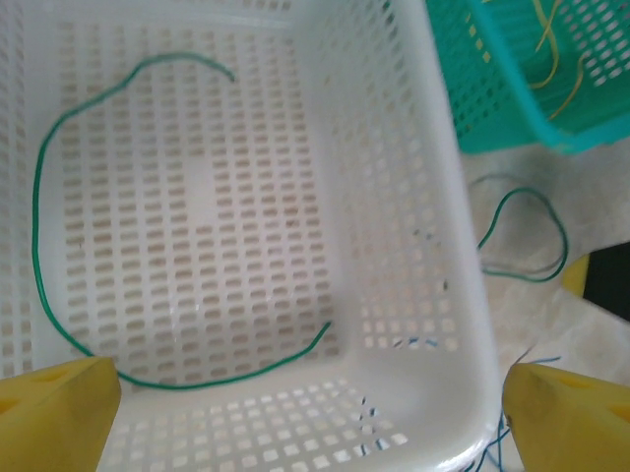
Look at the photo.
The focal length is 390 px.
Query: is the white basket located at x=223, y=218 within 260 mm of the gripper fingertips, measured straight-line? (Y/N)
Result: Y.
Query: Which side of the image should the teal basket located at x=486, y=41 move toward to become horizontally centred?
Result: left
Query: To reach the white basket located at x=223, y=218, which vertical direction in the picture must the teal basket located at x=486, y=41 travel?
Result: down
